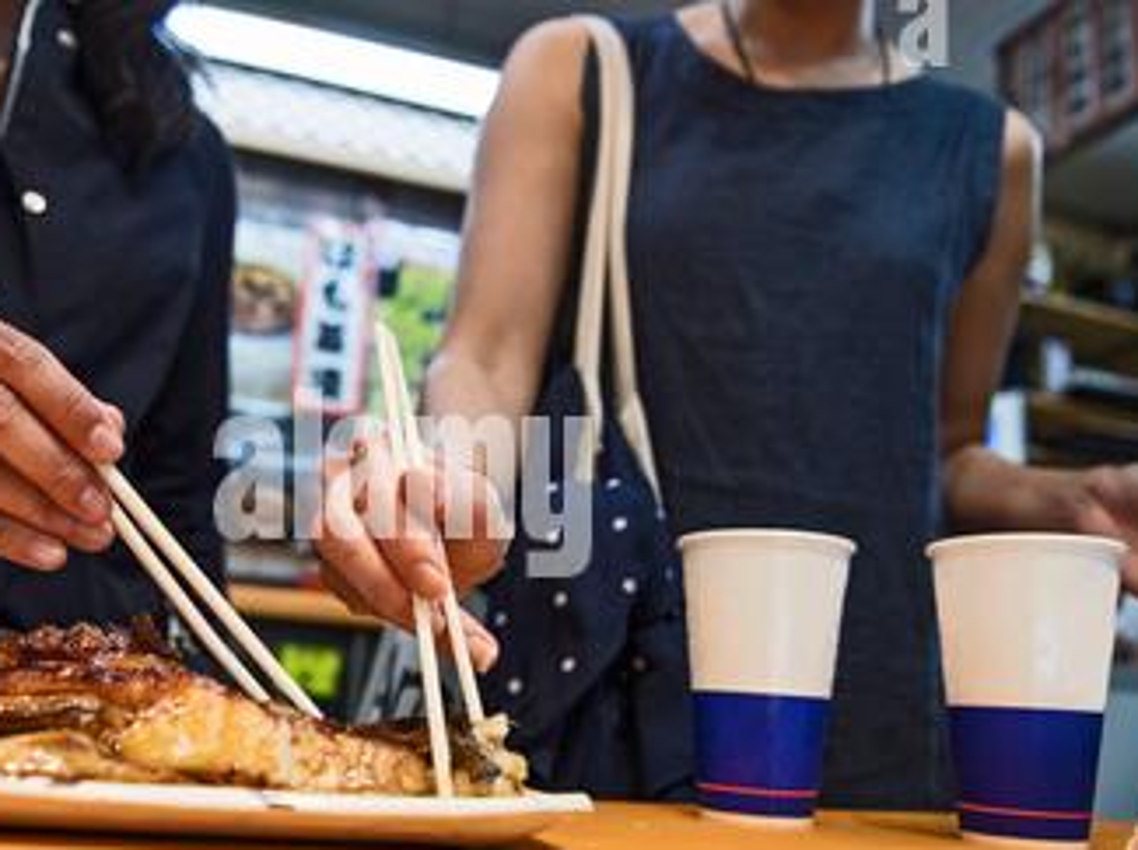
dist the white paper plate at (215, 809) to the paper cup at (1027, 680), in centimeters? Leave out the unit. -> 29.0
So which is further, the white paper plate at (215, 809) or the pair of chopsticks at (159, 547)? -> pair of chopsticks
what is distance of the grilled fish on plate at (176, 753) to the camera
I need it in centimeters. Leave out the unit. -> 55.0
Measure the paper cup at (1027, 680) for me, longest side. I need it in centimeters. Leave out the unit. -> 10.6
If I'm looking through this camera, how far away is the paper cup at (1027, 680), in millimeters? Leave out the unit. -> 633
